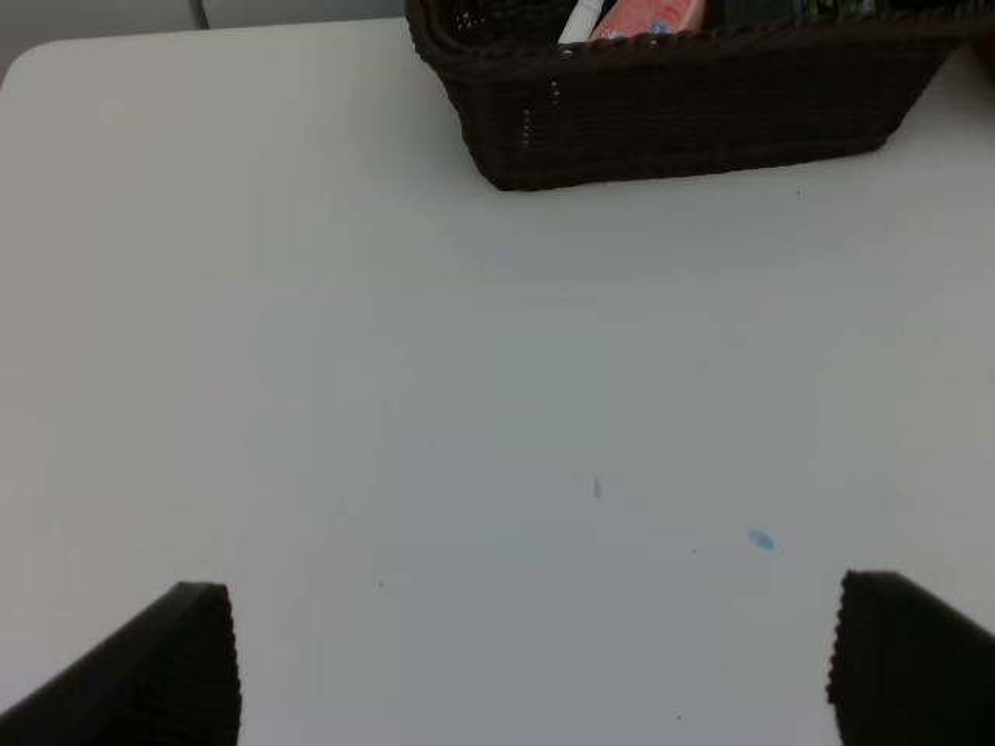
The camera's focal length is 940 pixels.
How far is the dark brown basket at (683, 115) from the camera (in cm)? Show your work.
Actual size ≈ 25.1 cm
Edge pixels: (448, 95), (921, 95)
Size in pixels = 921 − 448 = 473 px
Distance = focal length × actual size / size in pixels = 940 × 25.1 / 473 = 49.9 cm
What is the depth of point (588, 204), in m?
0.550
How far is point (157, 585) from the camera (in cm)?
41.8
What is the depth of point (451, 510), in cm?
43.5
